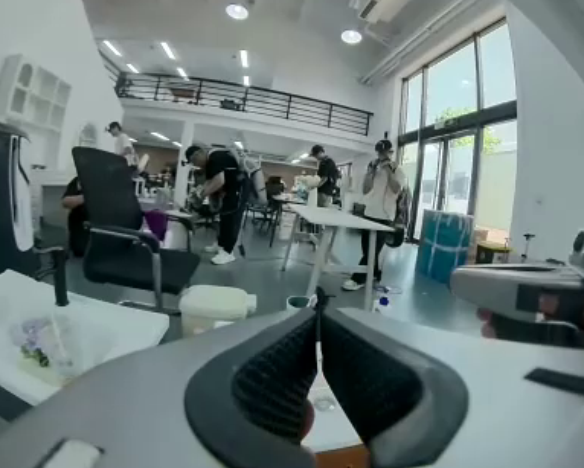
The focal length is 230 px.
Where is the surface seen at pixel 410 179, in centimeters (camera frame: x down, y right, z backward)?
(-122.1, 275.4, -480.8)

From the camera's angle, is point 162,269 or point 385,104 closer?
point 162,269

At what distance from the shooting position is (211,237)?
11.309ft

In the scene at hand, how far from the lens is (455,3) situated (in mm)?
2179

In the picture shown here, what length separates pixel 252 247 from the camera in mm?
3231

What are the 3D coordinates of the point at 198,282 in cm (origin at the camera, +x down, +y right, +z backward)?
(43.4, -80.3, -196.6)

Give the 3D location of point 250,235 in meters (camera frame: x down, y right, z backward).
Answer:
(0.032, -0.690, -3.876)

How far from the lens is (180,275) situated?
1.074m

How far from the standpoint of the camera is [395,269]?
3034mm

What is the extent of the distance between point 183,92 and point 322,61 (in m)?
4.107

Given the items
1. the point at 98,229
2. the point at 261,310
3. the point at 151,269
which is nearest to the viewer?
the point at 98,229

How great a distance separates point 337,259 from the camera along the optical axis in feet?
5.455

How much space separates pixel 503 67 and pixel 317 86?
4712 mm

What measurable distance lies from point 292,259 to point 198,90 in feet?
18.040

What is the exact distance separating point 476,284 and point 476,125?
14.877ft

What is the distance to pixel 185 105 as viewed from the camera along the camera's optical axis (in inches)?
199.45

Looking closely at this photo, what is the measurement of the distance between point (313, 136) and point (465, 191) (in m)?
3.952

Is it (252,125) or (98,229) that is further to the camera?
(252,125)

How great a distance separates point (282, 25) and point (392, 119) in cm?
412.4

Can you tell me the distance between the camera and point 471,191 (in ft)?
10.574

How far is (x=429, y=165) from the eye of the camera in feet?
14.020

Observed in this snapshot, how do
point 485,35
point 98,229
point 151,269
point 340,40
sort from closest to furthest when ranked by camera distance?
point 98,229
point 151,269
point 485,35
point 340,40
